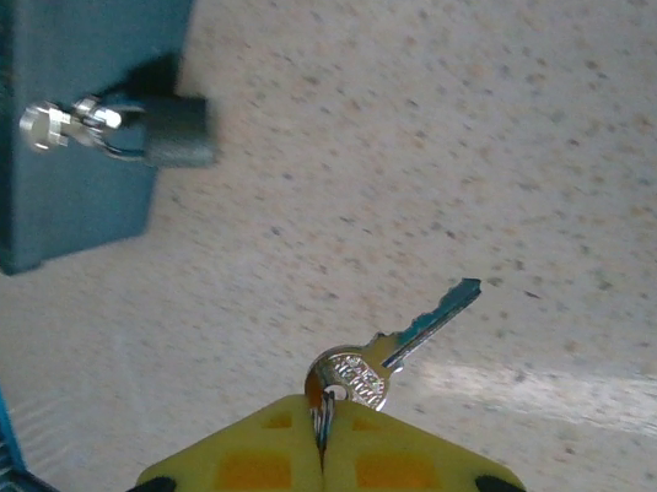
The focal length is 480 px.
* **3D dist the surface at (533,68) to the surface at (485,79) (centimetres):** 1.4
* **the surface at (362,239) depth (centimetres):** 18.7
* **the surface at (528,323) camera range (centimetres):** 15.6
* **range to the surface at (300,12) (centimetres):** 17.8
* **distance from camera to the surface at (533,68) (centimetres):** 13.7
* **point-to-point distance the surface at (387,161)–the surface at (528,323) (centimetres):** 7.2
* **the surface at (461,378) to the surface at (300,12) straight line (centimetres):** 14.8
